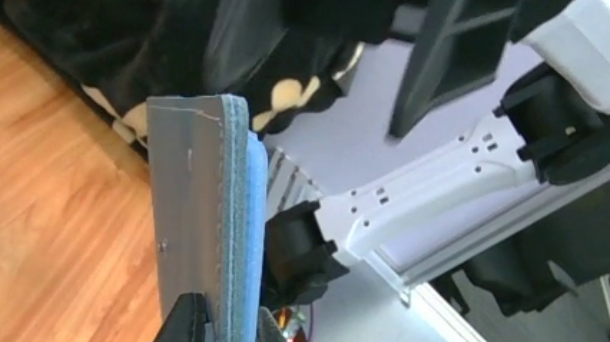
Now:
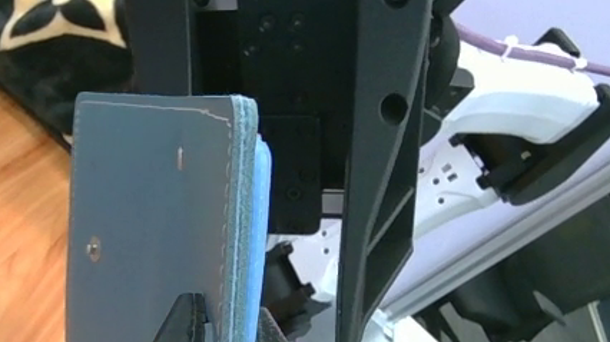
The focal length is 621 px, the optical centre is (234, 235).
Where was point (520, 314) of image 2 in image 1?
[533, 283]
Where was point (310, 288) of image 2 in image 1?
[332, 245]
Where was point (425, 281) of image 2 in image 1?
[442, 248]
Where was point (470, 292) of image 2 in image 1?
[484, 261]
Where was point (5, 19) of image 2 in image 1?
out of view
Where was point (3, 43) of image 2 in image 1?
out of view
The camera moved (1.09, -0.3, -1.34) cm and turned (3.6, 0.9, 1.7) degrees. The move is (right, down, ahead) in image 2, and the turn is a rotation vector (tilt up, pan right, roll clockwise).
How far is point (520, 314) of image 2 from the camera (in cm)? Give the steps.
Same point in image 1: (533, 283)
Lens distortion: small
Without the rotation = (533, 283) rotated by (-3.6, -0.9, -1.7) degrees = (525, 313)
Parallax in x = 525 - 520 = 5 px, too small to triangulate
Estimated depth ≈ 243.1 cm
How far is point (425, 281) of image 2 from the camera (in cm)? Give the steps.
Same point in image 1: (442, 248)
Lens distortion: small
Without the rotation = (442, 248) rotated by (-3.6, -0.9, -1.7) degrees = (433, 281)
Parallax in x = 433 - 425 = 8 px, too small to triangulate
Estimated depth ≈ 94.9 cm
